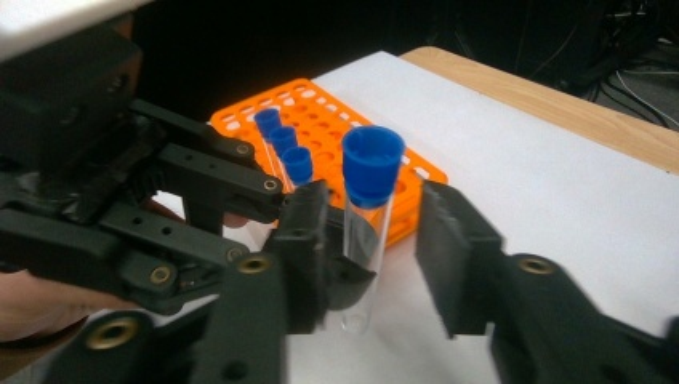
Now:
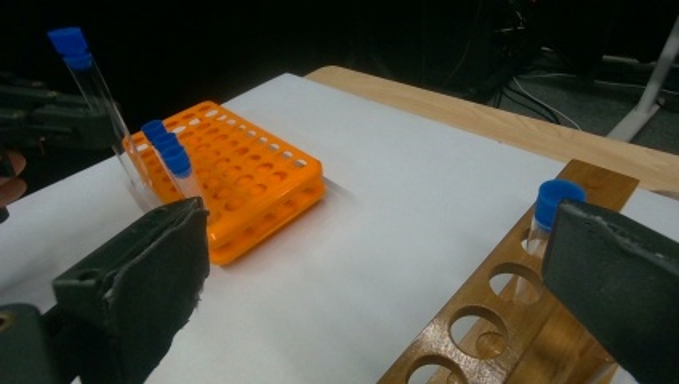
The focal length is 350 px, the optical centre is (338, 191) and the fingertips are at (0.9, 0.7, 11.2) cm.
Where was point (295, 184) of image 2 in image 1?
[418, 201]
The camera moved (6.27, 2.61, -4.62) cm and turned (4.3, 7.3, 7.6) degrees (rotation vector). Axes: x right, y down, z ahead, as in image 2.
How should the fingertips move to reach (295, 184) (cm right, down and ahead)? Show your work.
Match in image 1: (418, 201)
Lens distortion: small
With the camera's turn undone = (418, 201) rotated by (-4.3, -7.3, -7.6) degrees = (375, 219)
Shift in x = 375 - 295 = 80 px
Pixels from centre = 375 - 338 = 37 px
Depth = (focal length * move right - pixels from centre * move ahead) / shift = (350 * 6.27 - 37 * (-4.62)) / 80 = (2194.5 - (-170.94)) / 80 = 2365.44 / 80 = 29.6 cm
Right of the camera = (x - centre x) * depth / focal length = (295 - 338) * 29.6 / 350 = -3.6 cm
Down from the camera = (y - centre y) * depth / focal length = (184 - 191) * 29.6 / 350 = -0.6 cm
Offset = (right, down, depth) - fingertips = (-3.6, -0.6, 29.6) - (0.9, 0.7, 11.2) = (-4.5, -1.3, 18.4) cm
Between the fingers? no
